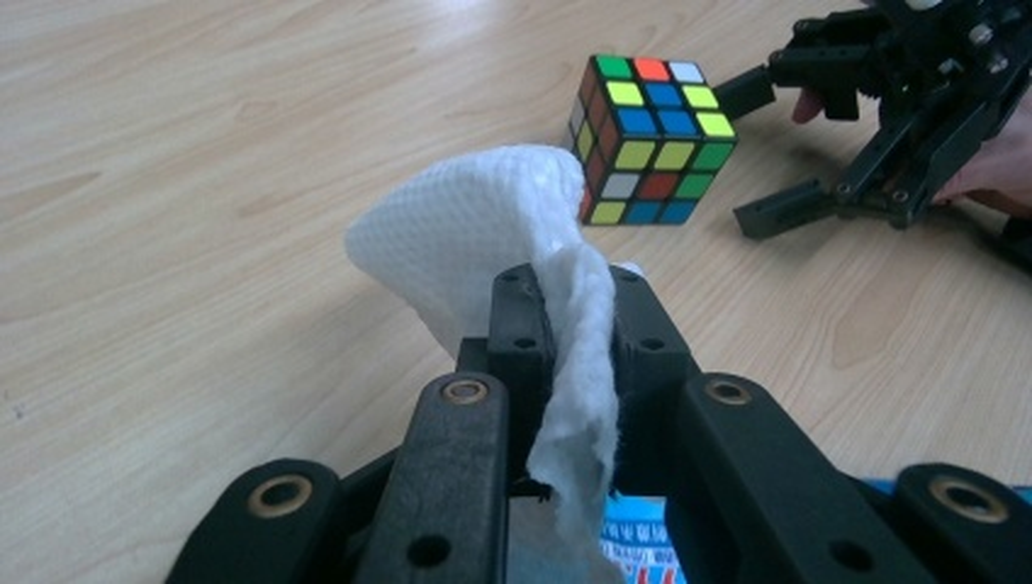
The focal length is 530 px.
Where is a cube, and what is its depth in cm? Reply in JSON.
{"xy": [651, 139], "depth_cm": 21.9}
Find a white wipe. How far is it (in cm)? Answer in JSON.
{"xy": [478, 217], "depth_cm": 12.1}
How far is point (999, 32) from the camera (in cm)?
21.2
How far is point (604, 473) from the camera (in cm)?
7.8
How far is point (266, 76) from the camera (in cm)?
28.0
